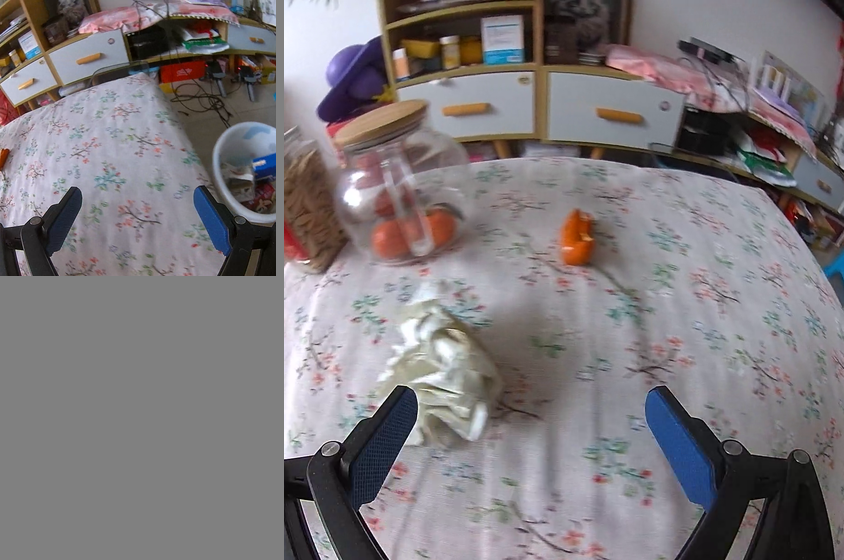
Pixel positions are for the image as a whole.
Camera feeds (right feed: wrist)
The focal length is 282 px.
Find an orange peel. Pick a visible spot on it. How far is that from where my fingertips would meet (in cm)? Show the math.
Where the fingertips would meet: pixel (533, 381), depth ≈ 13.1 cm
Orange peel: pixel (577, 238), depth ≈ 22.5 cm
Ahead = object depth - fingertip depth = 22.5 - 13.1 = 9.4 cm
Right of the fingertips ≈ 3.6 cm
Down from the fingertips ≈ -9.2 cm
Straight-line distance = √(ahead² + right² + down²) = √(9.4² + 3.6² + (-9.2)²) = 13.6 cm
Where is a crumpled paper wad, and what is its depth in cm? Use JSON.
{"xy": [444, 367], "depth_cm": 13.5}
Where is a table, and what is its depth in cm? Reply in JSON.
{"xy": [679, 284], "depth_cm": 22.2}
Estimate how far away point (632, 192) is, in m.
0.30
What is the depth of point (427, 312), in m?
0.15
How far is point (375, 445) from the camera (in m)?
0.07
